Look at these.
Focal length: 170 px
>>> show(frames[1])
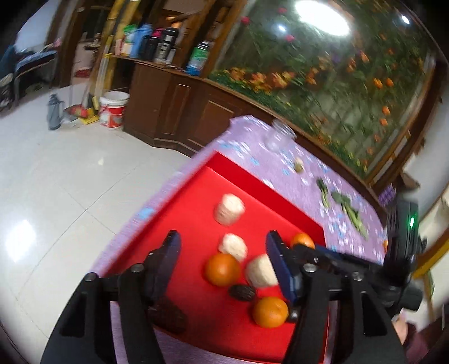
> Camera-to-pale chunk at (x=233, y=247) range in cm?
About 17.3 cm.
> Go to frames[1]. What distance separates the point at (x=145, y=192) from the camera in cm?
About 112.5 cm.
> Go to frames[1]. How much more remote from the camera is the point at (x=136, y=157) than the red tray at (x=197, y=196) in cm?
About 108.9 cm.
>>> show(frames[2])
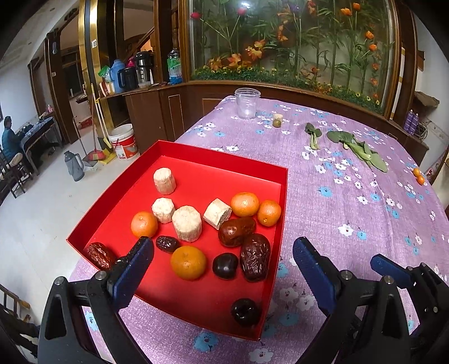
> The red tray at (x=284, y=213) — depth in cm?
About 19.2 cm.
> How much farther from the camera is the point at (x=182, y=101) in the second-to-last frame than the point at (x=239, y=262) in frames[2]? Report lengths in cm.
111.3 cm.
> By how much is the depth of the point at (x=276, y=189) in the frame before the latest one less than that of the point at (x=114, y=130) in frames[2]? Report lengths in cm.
125.2 cm.
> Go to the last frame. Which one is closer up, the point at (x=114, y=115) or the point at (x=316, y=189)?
The point at (x=316, y=189).
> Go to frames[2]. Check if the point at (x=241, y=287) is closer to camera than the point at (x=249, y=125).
Yes.
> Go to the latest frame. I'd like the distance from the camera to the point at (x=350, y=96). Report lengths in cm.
About 98.4 cm.
